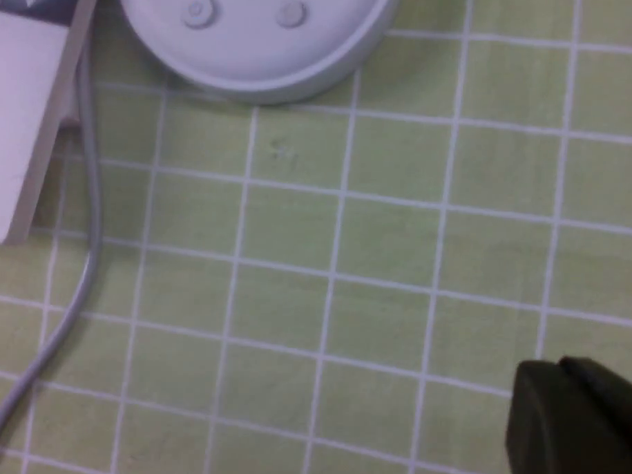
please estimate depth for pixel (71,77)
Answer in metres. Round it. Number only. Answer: 0.30
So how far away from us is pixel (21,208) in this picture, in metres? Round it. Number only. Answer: 0.29
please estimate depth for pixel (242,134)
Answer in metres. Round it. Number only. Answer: 0.31
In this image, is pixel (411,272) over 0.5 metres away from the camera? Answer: Nope
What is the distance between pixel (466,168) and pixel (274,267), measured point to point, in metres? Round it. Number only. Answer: 0.10
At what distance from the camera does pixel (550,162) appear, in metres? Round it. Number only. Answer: 0.28
